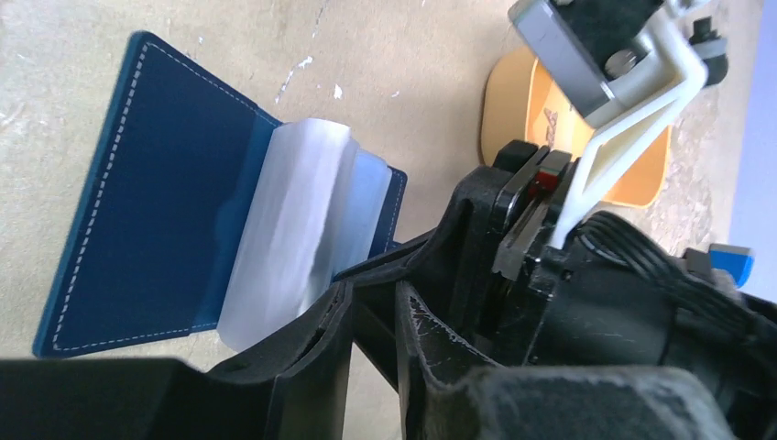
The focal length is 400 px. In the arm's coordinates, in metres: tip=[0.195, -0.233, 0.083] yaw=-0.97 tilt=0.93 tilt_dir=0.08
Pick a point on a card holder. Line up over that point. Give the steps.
Card holder: at (141, 280)
Where the gripper would land: (327, 272)
Error right in the image ≈ -0.072 m
Error up in the image ≈ 0.000 m
Image right, in the arm's axes = (cos(yaw), sin(yaw)) = (cos(-0.97), sin(-0.97)) = (0.565, -0.825)
Image up, in the arm's axes = (-sin(yaw), cos(yaw)) = (0.825, 0.565)
Move = error right × image right + error up × image up = -0.072 × (0.565, -0.825) + 0.000 × (0.825, 0.565) = (-0.041, 0.059) m
Target = tip + move = (0.195, -0.233) + (-0.041, 0.059) = (0.154, -0.174) m
Distance to move = √((-0.041)² + 0.059²) = 0.072 m
Already lined up (within 0.02 m)? 0.072 ≥ 0.02, so no
